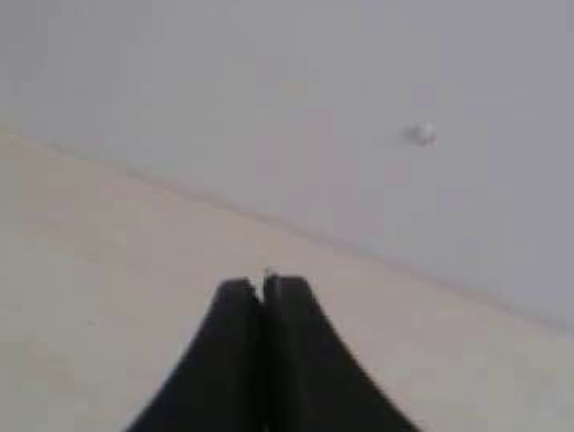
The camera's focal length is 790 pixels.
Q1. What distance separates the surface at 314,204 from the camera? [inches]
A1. Approx. 28.5 in.

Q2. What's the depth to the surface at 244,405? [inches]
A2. Approx. 3.4 in.

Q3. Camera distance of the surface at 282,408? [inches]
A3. Approx. 3.6 in.

